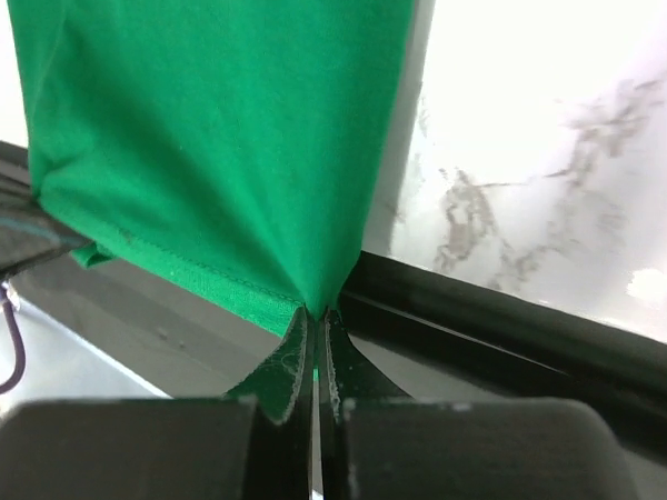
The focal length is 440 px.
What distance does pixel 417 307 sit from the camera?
0.138 meters

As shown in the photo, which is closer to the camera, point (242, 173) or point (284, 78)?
point (284, 78)

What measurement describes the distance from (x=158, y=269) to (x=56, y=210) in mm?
48

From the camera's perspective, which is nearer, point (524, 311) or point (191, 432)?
point (191, 432)

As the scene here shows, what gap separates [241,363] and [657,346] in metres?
0.163

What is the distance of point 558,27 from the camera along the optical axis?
87 millimetres

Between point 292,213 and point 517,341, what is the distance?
7.5 centimetres

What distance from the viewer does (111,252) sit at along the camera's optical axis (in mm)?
184

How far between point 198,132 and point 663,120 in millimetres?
125

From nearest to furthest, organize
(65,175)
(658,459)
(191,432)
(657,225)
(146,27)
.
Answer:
(191,432) < (657,225) < (658,459) < (146,27) < (65,175)

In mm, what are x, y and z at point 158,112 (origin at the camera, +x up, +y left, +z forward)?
(48, 61, 150)

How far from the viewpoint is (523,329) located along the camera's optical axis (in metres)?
0.121

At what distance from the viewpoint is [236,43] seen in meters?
0.125

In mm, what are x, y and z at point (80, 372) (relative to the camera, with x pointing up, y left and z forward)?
(-108, 222, 371)

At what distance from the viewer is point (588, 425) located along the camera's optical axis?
32mm

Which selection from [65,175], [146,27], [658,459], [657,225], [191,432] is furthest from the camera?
[65,175]

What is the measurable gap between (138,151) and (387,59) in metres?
0.096

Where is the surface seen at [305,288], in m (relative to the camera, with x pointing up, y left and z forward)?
(-0.012, 0.009, 0.139)

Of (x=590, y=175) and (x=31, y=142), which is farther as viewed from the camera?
(x=31, y=142)

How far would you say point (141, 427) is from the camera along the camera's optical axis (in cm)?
3.2

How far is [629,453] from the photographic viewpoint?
0.388 ft

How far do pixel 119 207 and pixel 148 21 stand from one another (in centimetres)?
6.4

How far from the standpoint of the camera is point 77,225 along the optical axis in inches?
6.62
